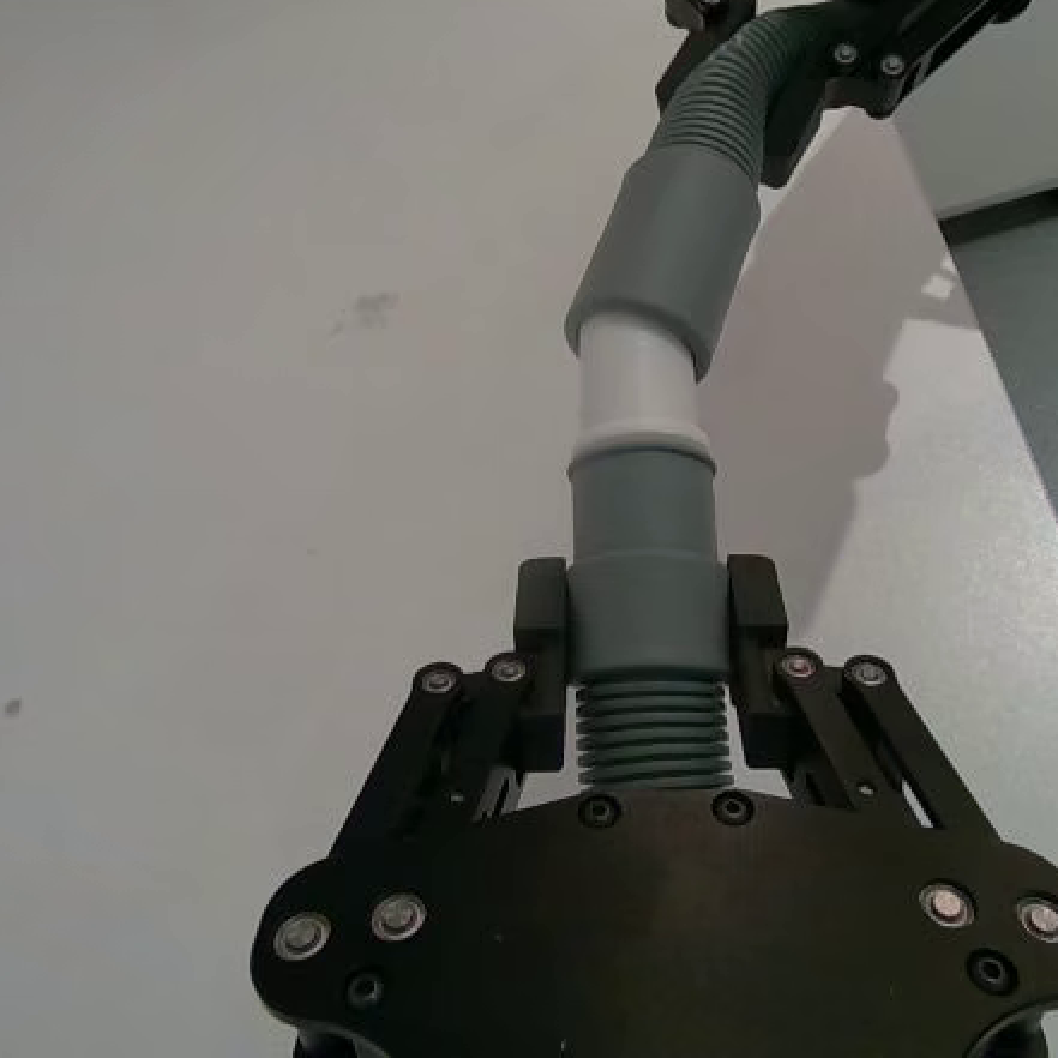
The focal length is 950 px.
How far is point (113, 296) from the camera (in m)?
0.337
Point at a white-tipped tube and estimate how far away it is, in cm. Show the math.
Location: (639, 368)
Edge pixels: (581, 386), (694, 386)
Size in pixels = 694 - 581 = 113 px
True size: about 1.9 cm
Depth = focal length * true size / size in pixels = 950 * 1.9 / 113 = 16.0 cm
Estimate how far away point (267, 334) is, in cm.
31.3
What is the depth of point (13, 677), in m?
0.274
